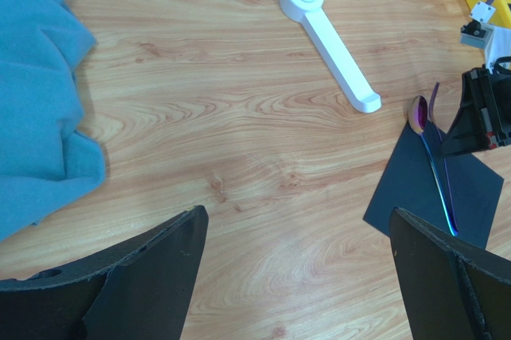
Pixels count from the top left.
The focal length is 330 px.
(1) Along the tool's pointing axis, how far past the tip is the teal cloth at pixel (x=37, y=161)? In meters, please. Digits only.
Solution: 0.105
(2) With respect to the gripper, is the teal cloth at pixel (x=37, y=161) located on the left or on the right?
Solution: left
